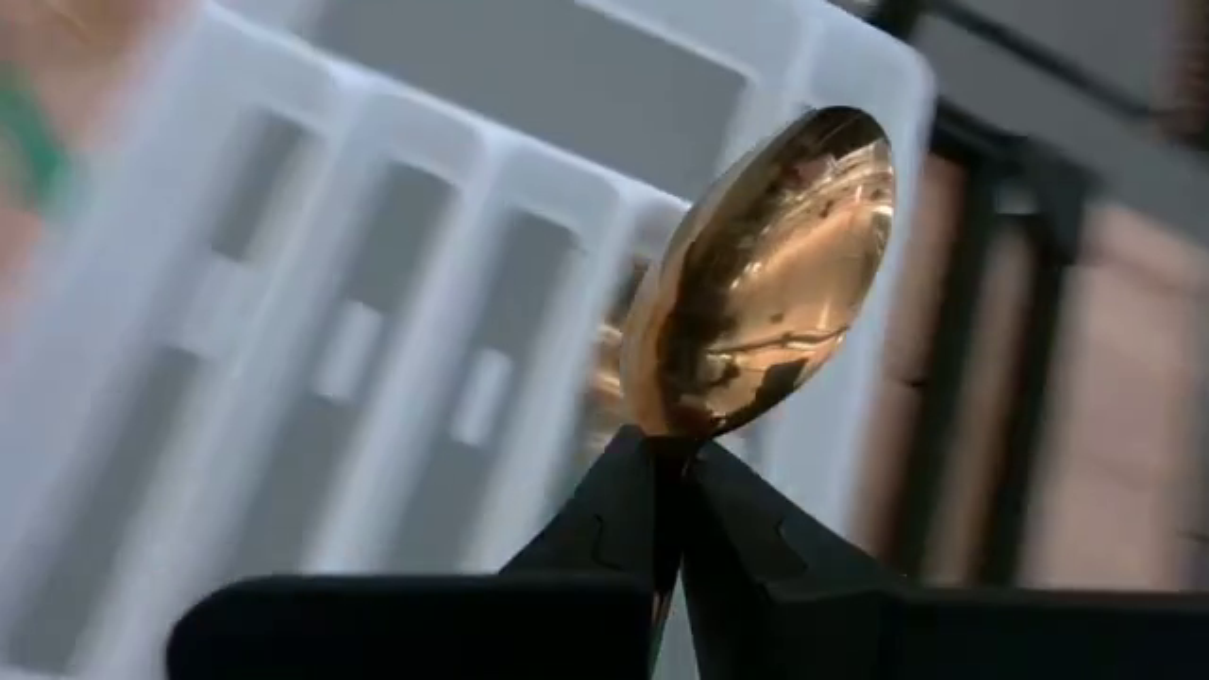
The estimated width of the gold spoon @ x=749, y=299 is 30 mm.
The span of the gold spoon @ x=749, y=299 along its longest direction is 59 mm.
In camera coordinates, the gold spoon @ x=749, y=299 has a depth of 89 mm.
